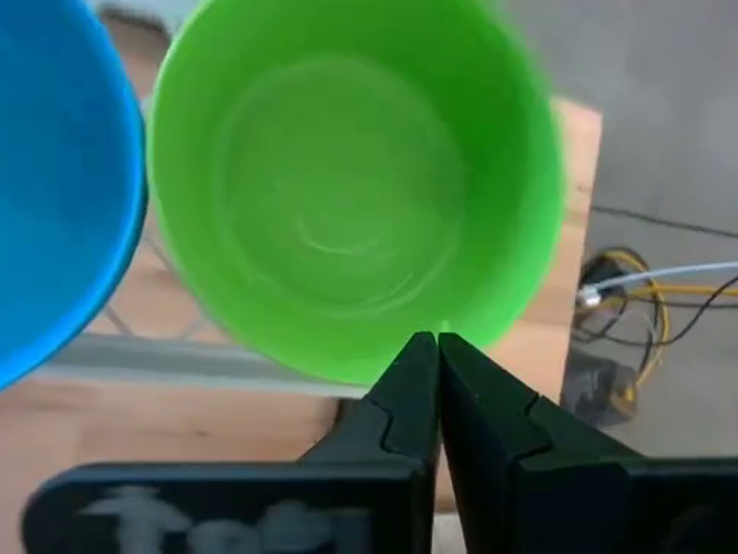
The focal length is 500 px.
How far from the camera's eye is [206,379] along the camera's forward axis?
32.2 centimetres

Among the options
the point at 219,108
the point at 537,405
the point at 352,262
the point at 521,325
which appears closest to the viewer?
the point at 537,405

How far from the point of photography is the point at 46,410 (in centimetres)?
29.7

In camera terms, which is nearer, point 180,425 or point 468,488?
point 468,488

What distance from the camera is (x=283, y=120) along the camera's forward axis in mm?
167

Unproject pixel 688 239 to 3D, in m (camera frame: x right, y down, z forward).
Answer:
(1.048, -0.124, 1.570)

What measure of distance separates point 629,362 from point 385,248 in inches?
62.43

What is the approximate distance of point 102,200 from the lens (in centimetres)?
14.0

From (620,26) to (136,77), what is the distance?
5.229 feet

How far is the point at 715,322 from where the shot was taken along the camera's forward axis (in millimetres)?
1634

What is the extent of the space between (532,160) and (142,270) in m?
0.242

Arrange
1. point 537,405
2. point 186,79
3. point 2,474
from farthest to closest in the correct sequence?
point 2,474
point 186,79
point 537,405

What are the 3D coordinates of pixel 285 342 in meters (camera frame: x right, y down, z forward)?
(-0.023, 0.018, 0.141)

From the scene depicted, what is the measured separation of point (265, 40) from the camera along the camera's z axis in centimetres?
14.9

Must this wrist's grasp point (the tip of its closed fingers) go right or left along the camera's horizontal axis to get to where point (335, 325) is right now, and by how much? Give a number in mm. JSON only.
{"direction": "left", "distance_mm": 28}

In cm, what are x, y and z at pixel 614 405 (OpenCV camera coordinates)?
(70.9, 37.1, 139.9)

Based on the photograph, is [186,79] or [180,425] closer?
[186,79]

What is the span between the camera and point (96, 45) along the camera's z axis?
0.412 ft

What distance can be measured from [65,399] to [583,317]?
138.3 centimetres

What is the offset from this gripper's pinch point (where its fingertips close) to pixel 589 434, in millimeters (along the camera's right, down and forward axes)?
(11, 2, -46)

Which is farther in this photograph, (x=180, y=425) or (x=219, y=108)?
(x=180, y=425)

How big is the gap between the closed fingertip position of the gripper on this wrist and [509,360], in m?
0.291

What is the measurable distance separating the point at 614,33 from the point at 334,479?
1.761 metres

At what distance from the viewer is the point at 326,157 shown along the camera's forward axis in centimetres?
17.2

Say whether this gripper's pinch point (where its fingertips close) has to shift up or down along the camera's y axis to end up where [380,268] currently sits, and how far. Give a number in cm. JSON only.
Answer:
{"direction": "up", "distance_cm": 2.1}

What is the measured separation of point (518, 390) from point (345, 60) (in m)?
0.131

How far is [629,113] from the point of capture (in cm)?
147.2
